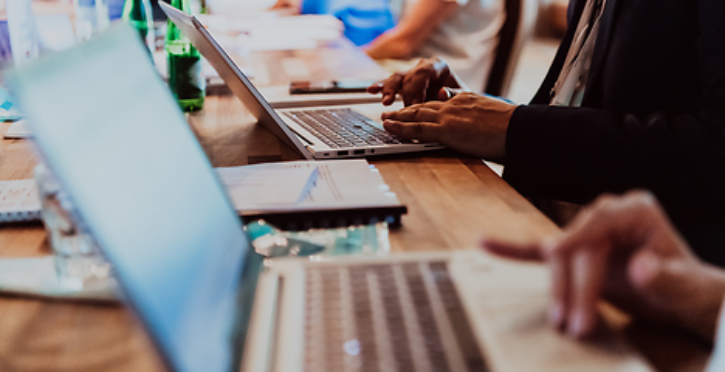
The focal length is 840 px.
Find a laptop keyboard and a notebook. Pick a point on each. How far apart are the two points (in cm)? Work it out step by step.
Laptop keyboard: pixel (341, 127), depth ≈ 122.8 cm
Notebook: pixel (322, 197), depth ≈ 92.4 cm
Gap in the image plane ≈ 9.9 cm
Depth gap = 122.8 − 92.4 = 30.4 cm
Straight-line distance = √(gap in the image plane² + depth gap²) = √(9.9² + 30.4²) = 32.0 cm
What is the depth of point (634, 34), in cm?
108.4
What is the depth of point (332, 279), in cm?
74.8
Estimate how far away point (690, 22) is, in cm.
103.8
